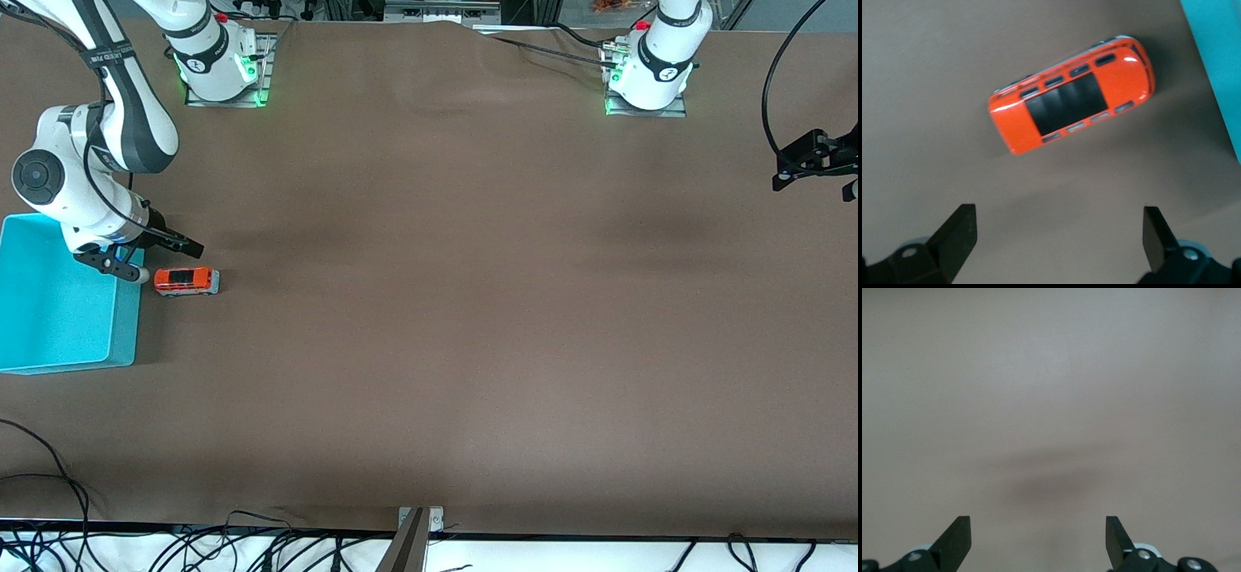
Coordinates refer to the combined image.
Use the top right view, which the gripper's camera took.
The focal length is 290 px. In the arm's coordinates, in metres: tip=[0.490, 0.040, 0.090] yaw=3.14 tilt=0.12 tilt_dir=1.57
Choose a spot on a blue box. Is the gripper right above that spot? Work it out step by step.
Blue box: pixel (1226, 57)
Where the gripper would land: (1067, 149)
Error right in the picture: about 0.104 m
Error up in the picture: about 0.085 m
Picture right, in the arm's axes = (cos(yaw), sin(yaw)) = (cos(3.14), sin(3.14)) = (-1.000, 0.002)
Picture up, in the arm's axes = (-sin(yaw), cos(yaw)) = (-0.002, -1.000)
Move = error right * picture right + error up * picture up = 0.104 * (-1.000, 0.002) + 0.085 * (-0.002, -1.000) = (-0.104, -0.085) m
Goal = tip + move = (0.490, 0.040) + (-0.104, -0.085) = (0.386, -0.045) m
Length of the move = sqrt((-0.104)^2 + (-0.085)^2) = 0.134 m
Lined up (within 0.02 m)? 0.134 >= 0.02, so no
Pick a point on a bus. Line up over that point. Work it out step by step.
Bus: pixel (1073, 95)
Where the gripper would land: (1067, 149)
Error right in the picture: about 0.007 m
Error up in the picture: about 0.061 m
Picture right, in the arm's axes = (cos(yaw), sin(yaw)) = (cos(3.14), sin(3.14)) = (-1.000, 0.002)
Picture up, in the arm's axes = (-sin(yaw), cos(yaw)) = (-0.002, -1.000)
Move = error right * picture right + error up * picture up = 0.007 * (-1.000, 0.002) + 0.061 * (-0.002, -1.000) = (-0.007, -0.061) m
Goal = tip + move = (0.490, 0.040) + (-0.007, -0.061) = (0.483, -0.021) m
Length of the move = sqrt((-0.007)^2 + (-0.061)^2) = 0.061 m
Lined up before the move (within 0.02 m)? 0.061 >= 0.02, so no
